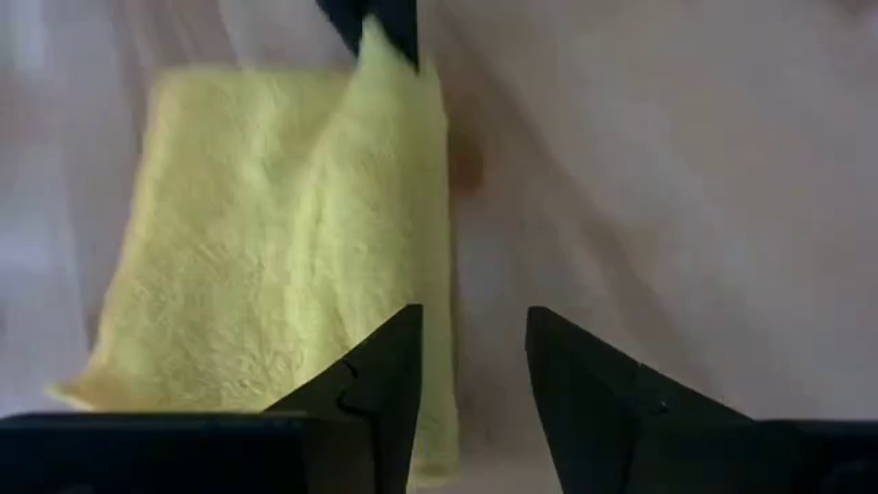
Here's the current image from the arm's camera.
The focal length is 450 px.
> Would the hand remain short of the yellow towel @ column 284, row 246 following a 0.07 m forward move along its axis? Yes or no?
no
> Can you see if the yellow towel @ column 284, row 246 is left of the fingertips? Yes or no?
yes
